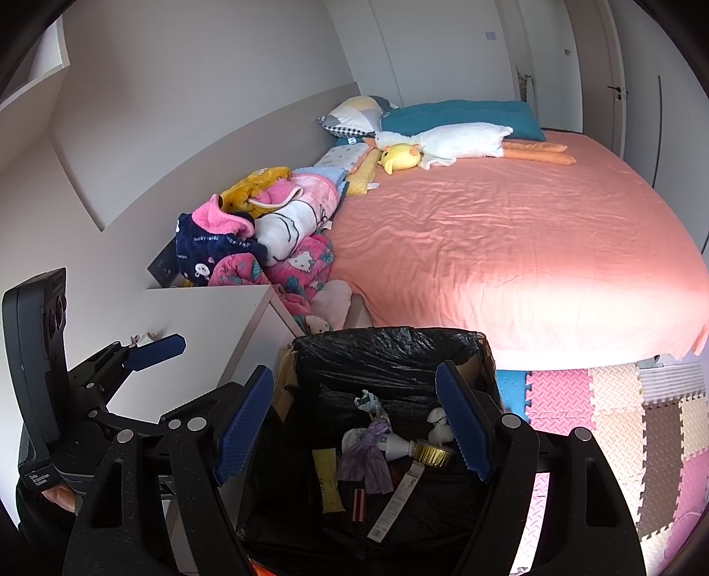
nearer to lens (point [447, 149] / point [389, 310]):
point [389, 310]
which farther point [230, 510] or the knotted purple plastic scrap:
the knotted purple plastic scrap
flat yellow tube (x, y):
[328, 479]
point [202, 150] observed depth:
75.5 cm
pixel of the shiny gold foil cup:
[434, 452]
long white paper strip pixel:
[395, 501]
